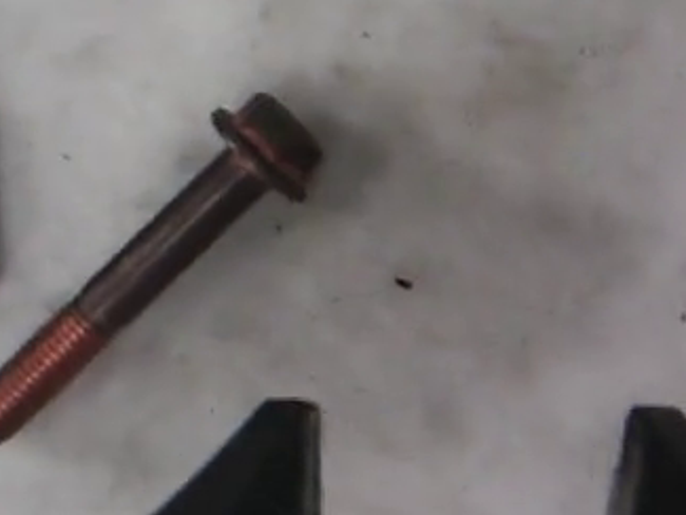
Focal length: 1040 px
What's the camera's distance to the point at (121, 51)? approx. 195 mm
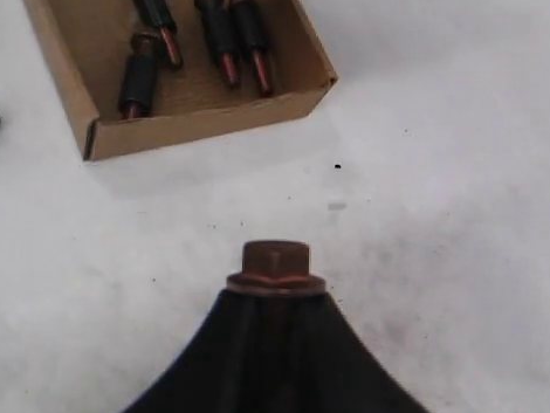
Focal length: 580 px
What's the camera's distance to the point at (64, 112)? approx. 344 mm
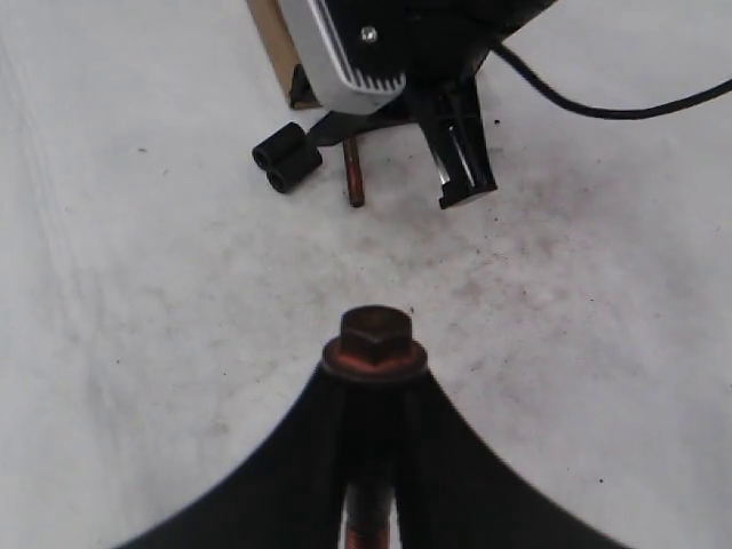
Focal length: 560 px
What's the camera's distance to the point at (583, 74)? approx. 483 mm
